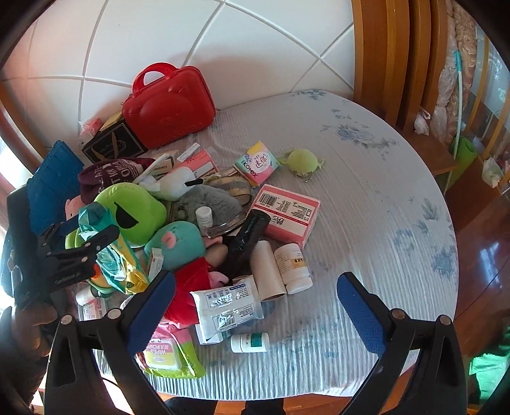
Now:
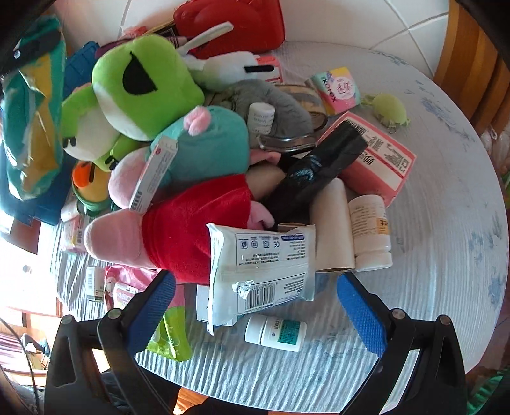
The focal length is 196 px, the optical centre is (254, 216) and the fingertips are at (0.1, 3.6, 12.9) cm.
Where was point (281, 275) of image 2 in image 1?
[235, 308]
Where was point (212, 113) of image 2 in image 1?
[175, 230]
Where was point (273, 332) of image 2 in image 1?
[246, 341]
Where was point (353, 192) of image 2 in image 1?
[279, 242]
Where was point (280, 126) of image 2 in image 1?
[218, 218]
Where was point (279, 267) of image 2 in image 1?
[233, 304]
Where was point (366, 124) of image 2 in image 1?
[277, 192]
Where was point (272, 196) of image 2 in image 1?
[224, 262]
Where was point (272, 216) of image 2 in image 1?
[226, 276]
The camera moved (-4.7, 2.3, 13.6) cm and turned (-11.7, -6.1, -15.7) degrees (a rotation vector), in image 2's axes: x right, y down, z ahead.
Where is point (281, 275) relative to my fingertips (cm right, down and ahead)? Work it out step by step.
Same point in image 1: (235, 308)
Lens distortion: too large to triangulate
Depth ≈ 14.4 cm
Right of the camera ≈ 2.0 cm
Down from the camera ≈ 4.6 cm
Offset = (right, down, depth) − fingertips = (2.0, 4.6, 14.4) − (0.1, 3.6, 12.9) = (1.9, 1.0, 1.5) cm
Would closing now pinch that exact spot? maybe
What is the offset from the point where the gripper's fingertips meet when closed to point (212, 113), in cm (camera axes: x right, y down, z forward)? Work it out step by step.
Same point in image 1: (175, 230)
Lens distortion: too large to triangulate
Depth ≈ 15.0 cm
Right of the camera ≈ -3.7 cm
Down from the camera ≈ -8.9 cm
Offset = (right, down, depth) − fingertips = (-3.7, -8.9, 15.0) − (0.1, 3.6, 12.9) = (-3.8, -12.5, 2.1) cm
Would closing now pinch that exact spot? no
